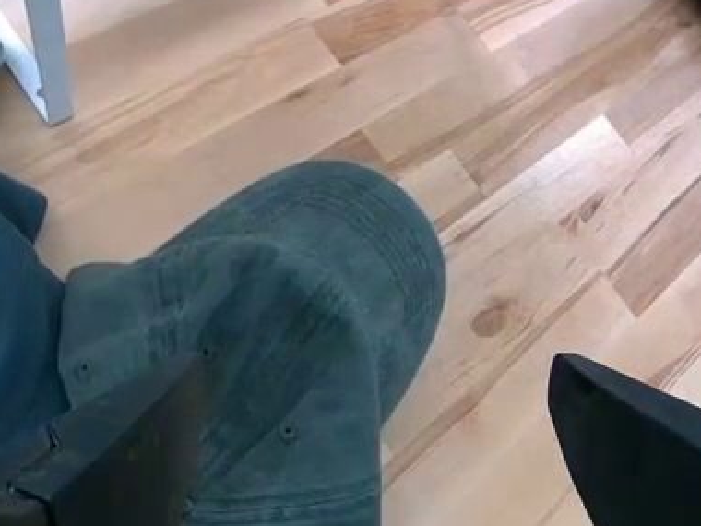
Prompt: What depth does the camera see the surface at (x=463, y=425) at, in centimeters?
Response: Roughly 37.4 cm from the viewpoint.

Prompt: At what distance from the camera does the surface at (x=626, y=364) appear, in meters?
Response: It's roughly 0.432 m from the lens.

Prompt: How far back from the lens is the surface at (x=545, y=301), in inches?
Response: It's 16.7 in away.

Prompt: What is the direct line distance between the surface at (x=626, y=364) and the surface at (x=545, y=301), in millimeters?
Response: Best guess: 76 mm.

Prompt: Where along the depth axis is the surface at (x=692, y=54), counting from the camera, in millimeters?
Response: About 568 mm.

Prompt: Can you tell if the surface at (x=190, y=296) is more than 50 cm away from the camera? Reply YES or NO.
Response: NO

